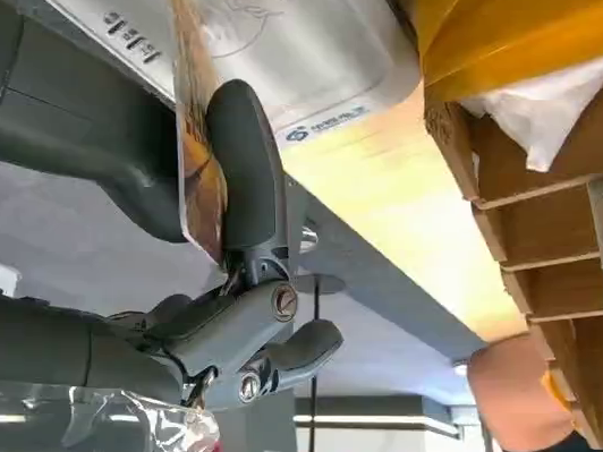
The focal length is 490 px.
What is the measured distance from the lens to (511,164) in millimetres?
150

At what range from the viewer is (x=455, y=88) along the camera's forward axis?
0.143 meters

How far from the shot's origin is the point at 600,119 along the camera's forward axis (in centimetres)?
14.3

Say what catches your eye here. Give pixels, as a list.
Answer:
- thin card [196,122]
- sensor [285,33]

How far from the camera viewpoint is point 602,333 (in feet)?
0.761

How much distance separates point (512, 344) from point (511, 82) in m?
0.458

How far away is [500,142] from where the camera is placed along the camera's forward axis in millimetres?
154

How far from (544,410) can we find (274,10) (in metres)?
0.486

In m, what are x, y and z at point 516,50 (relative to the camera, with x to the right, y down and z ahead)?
(0.056, -0.047, 0.138)

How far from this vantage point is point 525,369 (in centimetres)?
51.3

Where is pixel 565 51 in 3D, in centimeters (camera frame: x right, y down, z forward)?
(6.6, -4.4, 13.3)

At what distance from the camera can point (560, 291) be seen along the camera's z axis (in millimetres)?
178

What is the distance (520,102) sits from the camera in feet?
0.451
